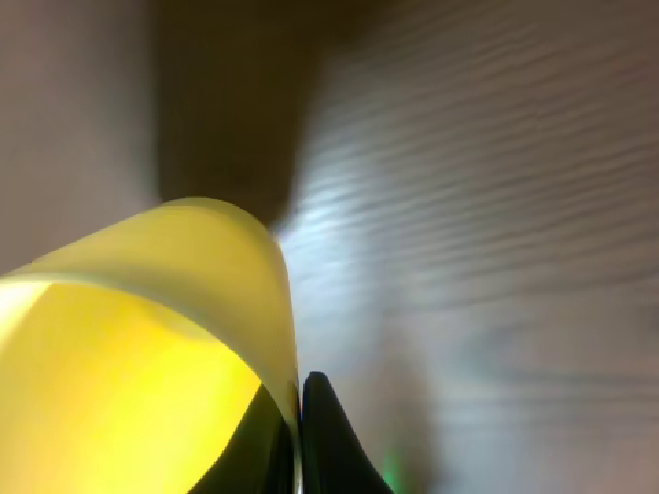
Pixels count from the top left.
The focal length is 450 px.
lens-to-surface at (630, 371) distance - 21 cm
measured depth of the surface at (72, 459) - 11 cm
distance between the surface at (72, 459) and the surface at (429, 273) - 13 cm
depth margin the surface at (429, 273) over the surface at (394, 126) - 3 cm
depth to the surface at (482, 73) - 13 cm
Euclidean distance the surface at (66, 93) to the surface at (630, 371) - 25 cm
